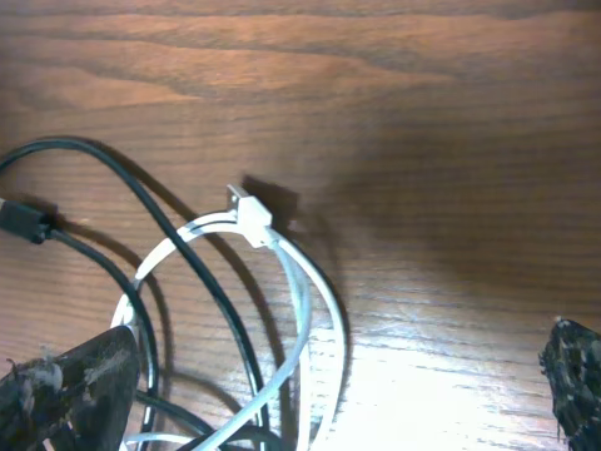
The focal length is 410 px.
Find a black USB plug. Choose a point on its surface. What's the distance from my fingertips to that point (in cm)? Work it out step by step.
Where the fingertips would meet: pixel (332, 372), depth ≈ 9.5 cm
Black USB plug: pixel (13, 217), depth ≈ 19.0 cm
Ahead = object depth - fingertip depth = 19.0 - 9.5 = 9.5 cm
Right of the fingertips ≈ -15.1 cm
Down from the fingertips ≈ -3.8 cm
Distance = sqrt(ahead^2 + right^2 + down^2) = sqrt(9.5^2 + (-15.1)^2 + (-3.8)^2) = 18.2 cm
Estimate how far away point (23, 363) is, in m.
0.197
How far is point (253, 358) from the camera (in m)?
0.156
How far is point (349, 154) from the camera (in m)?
0.150
